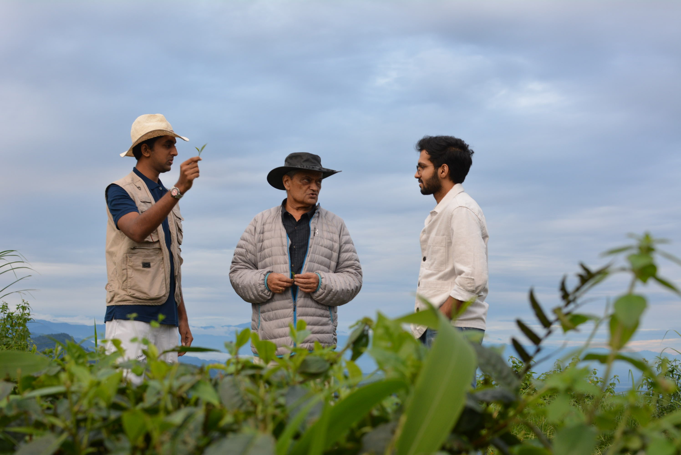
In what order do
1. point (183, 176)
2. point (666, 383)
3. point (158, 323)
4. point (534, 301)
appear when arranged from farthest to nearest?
1. point (183, 176)
2. point (158, 323)
3. point (534, 301)
4. point (666, 383)

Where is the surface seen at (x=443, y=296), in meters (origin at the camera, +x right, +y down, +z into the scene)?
(0.74, 0.50, 3.93)

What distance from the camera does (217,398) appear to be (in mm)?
746

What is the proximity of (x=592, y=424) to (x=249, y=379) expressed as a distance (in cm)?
369

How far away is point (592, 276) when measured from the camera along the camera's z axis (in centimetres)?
73

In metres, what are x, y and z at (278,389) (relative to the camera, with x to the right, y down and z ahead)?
(-0.10, 0.25, 0.84)

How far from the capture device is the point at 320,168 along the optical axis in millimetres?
4750

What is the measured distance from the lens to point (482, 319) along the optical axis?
4.02 meters

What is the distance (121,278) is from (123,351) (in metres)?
3.13

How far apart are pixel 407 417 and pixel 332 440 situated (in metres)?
0.09

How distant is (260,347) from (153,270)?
130 inches

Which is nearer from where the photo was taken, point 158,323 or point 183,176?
point 158,323

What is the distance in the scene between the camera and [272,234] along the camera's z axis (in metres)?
4.69

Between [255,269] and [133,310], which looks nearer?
[133,310]

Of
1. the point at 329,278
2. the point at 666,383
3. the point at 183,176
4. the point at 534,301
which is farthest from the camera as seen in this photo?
the point at 329,278

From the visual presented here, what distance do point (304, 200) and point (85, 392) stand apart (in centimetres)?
399

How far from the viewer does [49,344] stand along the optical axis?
3150 millimetres

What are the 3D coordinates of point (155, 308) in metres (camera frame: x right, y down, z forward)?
(-1.37, 0.60, 4.04)

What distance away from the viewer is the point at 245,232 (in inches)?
190

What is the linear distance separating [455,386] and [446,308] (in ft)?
10.5

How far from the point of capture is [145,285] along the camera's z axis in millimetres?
3955

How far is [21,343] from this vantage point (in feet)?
17.8

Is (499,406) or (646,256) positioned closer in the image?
(646,256)
